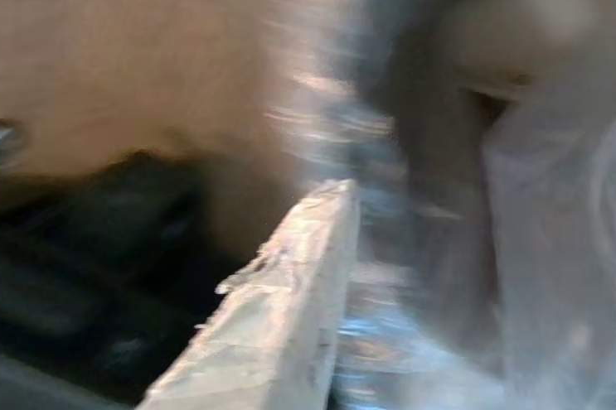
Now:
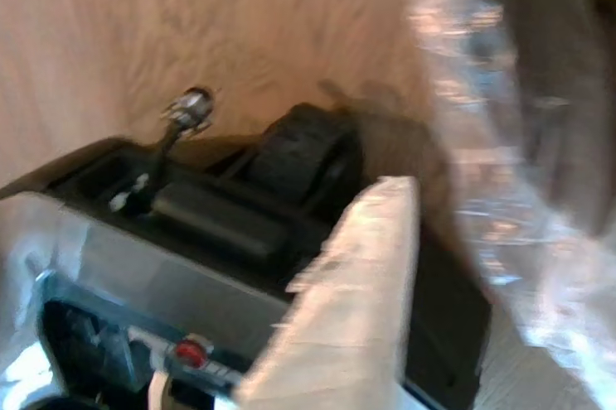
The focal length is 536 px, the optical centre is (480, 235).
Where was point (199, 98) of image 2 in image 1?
[6, 134]
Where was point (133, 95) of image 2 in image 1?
out of view
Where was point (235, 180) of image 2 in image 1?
[37, 237]
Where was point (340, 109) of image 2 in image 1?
[184, 162]
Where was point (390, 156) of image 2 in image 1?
[238, 220]
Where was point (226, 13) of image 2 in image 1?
[56, 36]
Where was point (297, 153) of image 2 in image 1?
[127, 208]
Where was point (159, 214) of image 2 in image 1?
out of view
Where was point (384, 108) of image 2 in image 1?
[241, 166]
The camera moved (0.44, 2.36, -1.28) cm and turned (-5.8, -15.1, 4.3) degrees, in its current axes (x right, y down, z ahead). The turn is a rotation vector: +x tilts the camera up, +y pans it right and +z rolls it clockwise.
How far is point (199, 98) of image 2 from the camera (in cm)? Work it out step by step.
Same point in image 1: (6, 134)
Lens distortion: small
Without the rotation = (6, 134) rotated by (5.8, 15.1, -4.3) degrees = (201, 124)
Disparity in y = 124 − 98 = 26 px
Pixels from centre = 124 − 235 = -111 px
Depth = (focal length × move down − pixels from centre × move ahead) / disparity = (536 × 2.36 − (-111) × (-1.28)) / 26 = (1264.96 − 142.08) / 26 = 1122.88 / 26 = 43.2 cm
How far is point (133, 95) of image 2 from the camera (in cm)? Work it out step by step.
Same point in image 1: out of view, so can't triangulate
Depth by eye ≈ 61.9 cm
